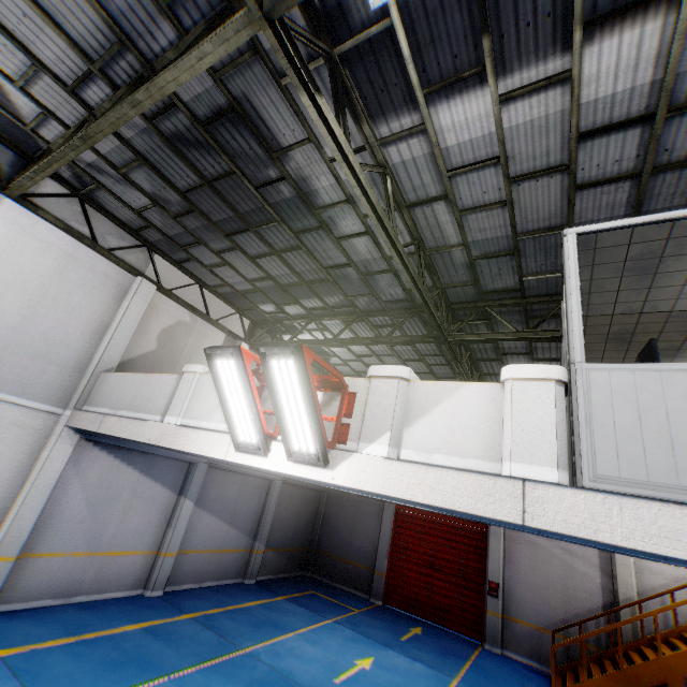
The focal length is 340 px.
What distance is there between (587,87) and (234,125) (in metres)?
5.41

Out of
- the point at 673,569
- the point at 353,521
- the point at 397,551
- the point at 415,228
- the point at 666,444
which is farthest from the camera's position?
the point at 353,521

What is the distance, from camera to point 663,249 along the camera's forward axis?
409 cm

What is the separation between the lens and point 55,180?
8.24m

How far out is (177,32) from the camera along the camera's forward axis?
4.89 meters

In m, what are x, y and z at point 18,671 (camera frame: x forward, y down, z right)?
(5.63, 5.37, -5.32)

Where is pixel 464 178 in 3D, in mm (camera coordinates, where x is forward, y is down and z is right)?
(6109, -2931, 2148)

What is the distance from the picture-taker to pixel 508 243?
726 cm

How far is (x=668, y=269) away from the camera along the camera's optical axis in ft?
14.3

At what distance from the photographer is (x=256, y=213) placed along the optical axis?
805 centimetres

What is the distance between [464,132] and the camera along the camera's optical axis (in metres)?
5.39

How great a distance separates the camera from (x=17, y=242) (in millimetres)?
7605

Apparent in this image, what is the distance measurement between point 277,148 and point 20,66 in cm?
453

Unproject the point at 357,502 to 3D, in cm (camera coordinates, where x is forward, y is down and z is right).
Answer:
(1625, 754, 69)

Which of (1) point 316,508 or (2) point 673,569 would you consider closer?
(2) point 673,569

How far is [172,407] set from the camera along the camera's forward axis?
252 inches

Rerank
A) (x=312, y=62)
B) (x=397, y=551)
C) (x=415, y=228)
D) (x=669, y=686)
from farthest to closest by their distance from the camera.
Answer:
(x=397, y=551)
(x=669, y=686)
(x=415, y=228)
(x=312, y=62)

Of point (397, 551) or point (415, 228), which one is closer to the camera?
point (415, 228)

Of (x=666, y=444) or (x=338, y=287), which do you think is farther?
(x=338, y=287)

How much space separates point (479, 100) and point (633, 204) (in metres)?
3.35

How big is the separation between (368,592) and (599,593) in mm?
8261

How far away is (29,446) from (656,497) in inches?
425

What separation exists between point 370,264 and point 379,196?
221cm
